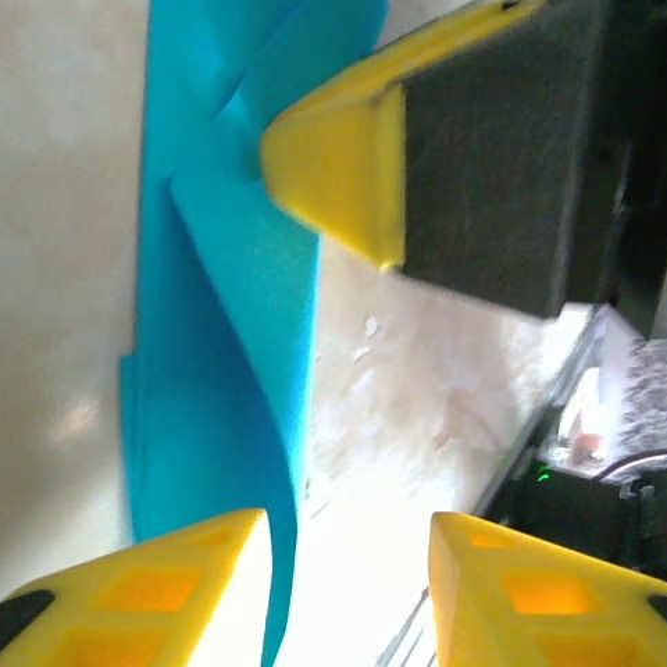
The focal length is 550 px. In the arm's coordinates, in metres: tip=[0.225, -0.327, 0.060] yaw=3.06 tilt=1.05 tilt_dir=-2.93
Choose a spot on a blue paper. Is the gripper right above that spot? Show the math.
Blue paper: pixel (217, 375)
Spot straight below the gripper: (181, 480)
Offset right in the picture ≈ 0.009 m
Offset up in the picture ≈ 0.021 m
Picture right, in the arm's axes = (cos(yaw), sin(yaw)) = (cos(3.06), sin(3.06)) = (-0.997, 0.082)
Picture up, in the arm's axes = (-sin(yaw), cos(yaw)) = (-0.082, -0.997)
Move = offset right × picture right + offset up × picture up = 0.009 × (-0.997, 0.082) + 0.021 × (-0.082, -0.997) = (-0.011, -0.020) m
Goal = tip + move = (0.225, -0.327) + (-0.011, -0.020) = (0.214, -0.347) m
Distance to move = √((-0.011)² + (-0.020)²) = 0.023 m
Lined up (within 0.02 m)? 0.023 ≥ 0.02, so no
